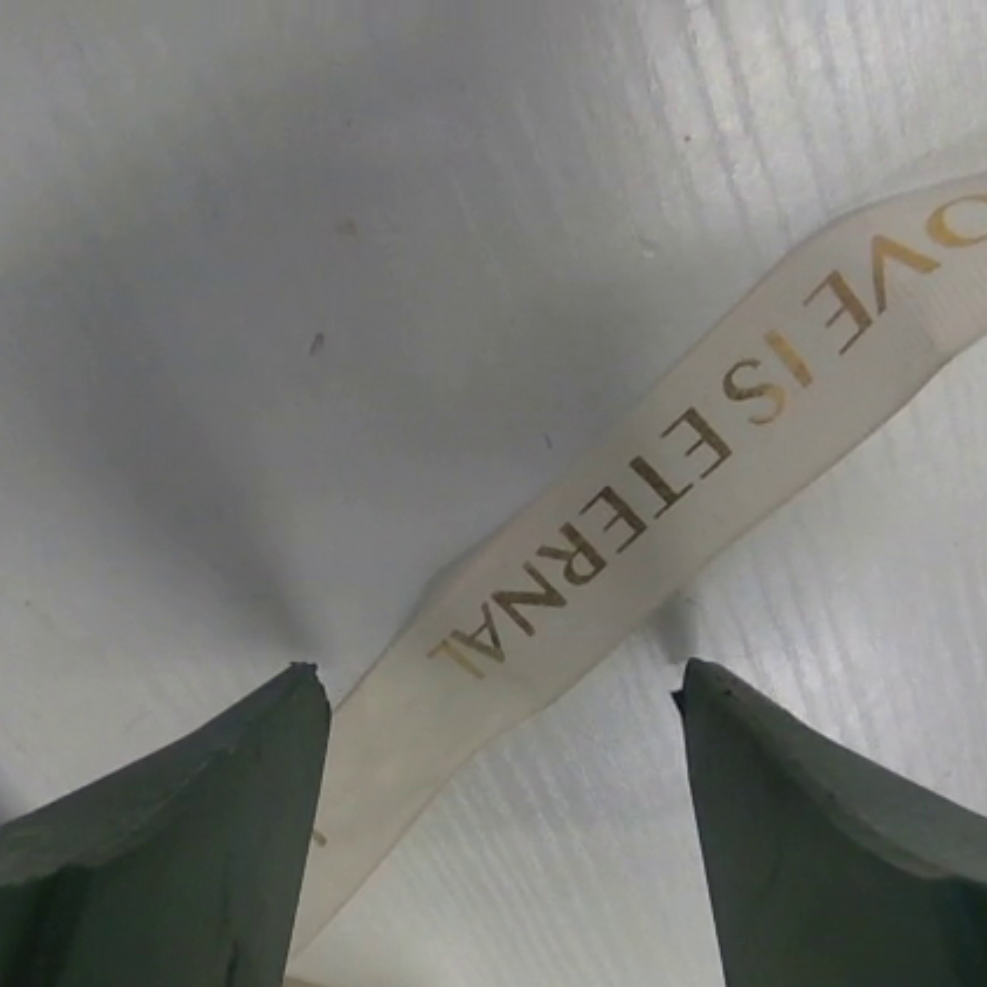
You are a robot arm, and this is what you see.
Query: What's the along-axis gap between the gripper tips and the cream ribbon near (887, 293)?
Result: Roughly 2.3cm ahead of the tips.
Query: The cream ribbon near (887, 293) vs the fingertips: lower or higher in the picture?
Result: The cream ribbon near (887, 293) is higher in the picture.
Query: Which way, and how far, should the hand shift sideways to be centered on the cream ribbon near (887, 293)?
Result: 5.1cm right.
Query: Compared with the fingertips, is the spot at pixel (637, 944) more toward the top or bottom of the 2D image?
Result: The spot at pixel (637, 944) is closer to the bottom edge than the fingertips.
